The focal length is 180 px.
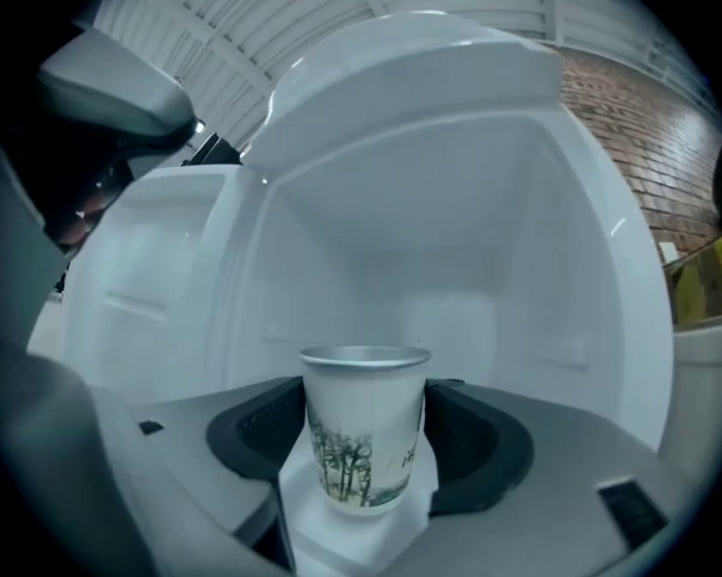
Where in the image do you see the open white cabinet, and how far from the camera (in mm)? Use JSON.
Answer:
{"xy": [458, 254], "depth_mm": 222}

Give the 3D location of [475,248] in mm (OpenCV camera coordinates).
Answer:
(151, -54, 212)

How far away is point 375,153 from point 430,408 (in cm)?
18.0

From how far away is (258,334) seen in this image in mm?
148

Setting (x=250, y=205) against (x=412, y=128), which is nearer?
(x=412, y=128)

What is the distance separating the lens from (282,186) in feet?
0.517

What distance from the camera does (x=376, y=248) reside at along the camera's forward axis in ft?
0.835

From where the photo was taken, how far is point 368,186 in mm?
163

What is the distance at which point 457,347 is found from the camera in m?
0.201

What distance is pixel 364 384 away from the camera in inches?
2.48

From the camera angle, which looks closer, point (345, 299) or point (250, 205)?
point (250, 205)

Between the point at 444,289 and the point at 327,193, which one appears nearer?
the point at 327,193

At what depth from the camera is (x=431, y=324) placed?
22.1 cm

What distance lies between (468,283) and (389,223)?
0.411 feet

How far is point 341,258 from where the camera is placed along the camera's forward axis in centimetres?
25.5

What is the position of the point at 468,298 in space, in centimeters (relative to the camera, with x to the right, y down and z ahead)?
(13.6, 1.2, 20.7)

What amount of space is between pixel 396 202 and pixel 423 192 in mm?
29

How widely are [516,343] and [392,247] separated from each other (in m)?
0.201
